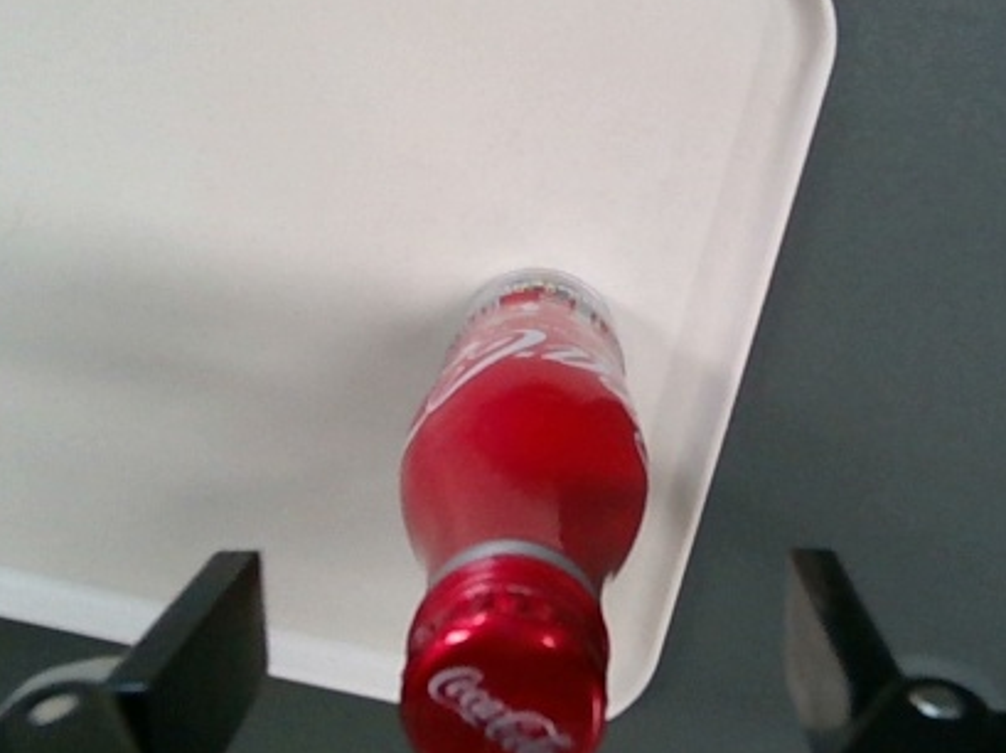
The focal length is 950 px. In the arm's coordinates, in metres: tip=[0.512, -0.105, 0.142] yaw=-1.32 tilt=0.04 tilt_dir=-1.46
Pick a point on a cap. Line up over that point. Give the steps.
Cap: at (505, 670)
Spot straight below the gripper: (514, 573)
Error right in the image ≈ -0.001 m
Error up in the image ≈ -0.004 m
Image right, in the arm's axes = (cos(yaw), sin(yaw)) = (cos(-1.32), sin(-1.32)) = (0.248, -0.969)
Image up, in the arm's axes = (-sin(yaw), cos(yaw)) = (0.969, 0.248)
Move = error right × image right + error up × image up = -0.001 × (0.248, -0.969) + (-0.004) × (0.969, 0.248) = (-0.004, 0.000) m
New position = tip + move = (0.512, -0.105) + (-0.004, 0.000) = (0.508, -0.105) m
Length of the move = √((-0.004)² + 0.000²) = 0.004 m
Already lined up (within 0.02 m)? 0.004 < 0.02, so yes
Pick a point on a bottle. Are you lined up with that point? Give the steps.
Bottle: at (522, 473)
Spot straight below the gripper: (514, 573)
Error right in the image ≈ 0.001 m
Error up in the image ≈ 0.009 m
Image right, in the arm's axes = (cos(yaw), sin(yaw)) = (cos(-1.32), sin(-1.32)) = (0.248, -0.969)
Image up, in the arm's axes = (-sin(yaw), cos(yaw)) = (0.969, 0.248)
Move = error right × image right + error up × image up = 0.001 × (0.248, -0.969) + 0.009 × (0.969, 0.248) = (0.009, 0.001) m
New position = tip + move = (0.512, -0.105) + (0.009, 0.001) = (0.521, -0.104) m
Length of the move = √(0.009² + 0.001²) = 0.009 m
Lined up (within 0.02 m)? 0.009 < 0.02, so yes
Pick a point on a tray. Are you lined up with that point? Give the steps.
Tray: at (188, 75)
Spot straight below the gripper: (514, 573)
Error right in the image ≈ -0.099 m
Error up in the image ≈ 0.089 m
Image right, in the arm's axes = (cos(yaw), sin(yaw)) = (cos(-1.32), sin(-1.32)) = (0.248, -0.969)
Image up, in the arm's axes = (-sin(yaw), cos(yaw)) = (0.969, 0.248)
Move = error right × image right + error up × image up = -0.099 × (0.248, -0.969) + 0.089 × (0.969, 0.248) = (0.062, 0.118) m
New position = tip + move = (0.512, -0.105) + (0.062, 0.118) = (0.574, 0.013) m
Length of the move = √(0.062² + 0.118²) = 0.133 m
Lined up (within 0.02 m)? 0.133 ≥ 0.02, so no
